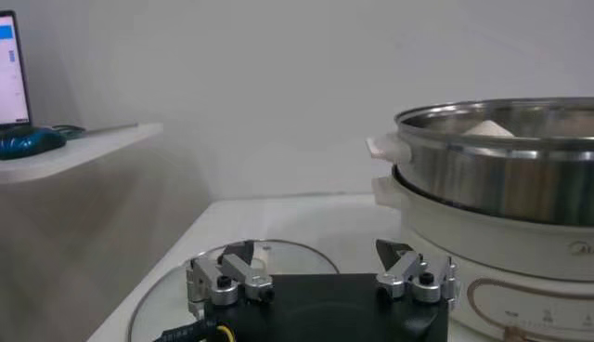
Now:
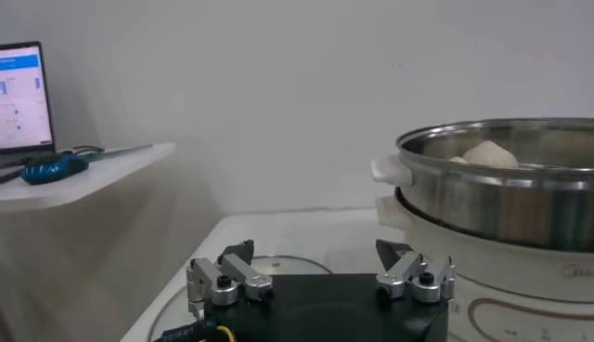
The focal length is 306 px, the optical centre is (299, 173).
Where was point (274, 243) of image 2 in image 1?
[265, 227]
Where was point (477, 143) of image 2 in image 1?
[477, 123]
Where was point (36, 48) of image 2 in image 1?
[10, 19]
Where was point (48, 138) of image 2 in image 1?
[24, 116]
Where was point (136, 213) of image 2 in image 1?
[122, 197]
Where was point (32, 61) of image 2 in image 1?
[6, 33]
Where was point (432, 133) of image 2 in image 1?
[431, 113]
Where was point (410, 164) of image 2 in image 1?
[409, 139]
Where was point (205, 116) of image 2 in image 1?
[194, 96]
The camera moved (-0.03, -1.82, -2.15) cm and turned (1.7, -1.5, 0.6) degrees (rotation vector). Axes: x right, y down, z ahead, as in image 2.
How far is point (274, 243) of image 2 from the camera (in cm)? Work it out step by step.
In image 1: (265, 227)
Lens distortion: small
Without the rotation = (265, 227) rotated by (-1.7, 1.5, -0.6) degrees = (274, 237)
Shift in y = 237 - 243 = -6 px, too small to triangulate
Depth by eye: about 63.4 cm
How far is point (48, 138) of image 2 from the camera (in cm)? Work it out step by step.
In image 1: (24, 116)
Lens distortion: small
Without the rotation = (24, 116) rotated by (-1.7, 1.5, -0.6) degrees = (39, 129)
Shift in x = 39 - 48 = -9 px, too small to triangulate
Depth by eye: about 68.3 cm
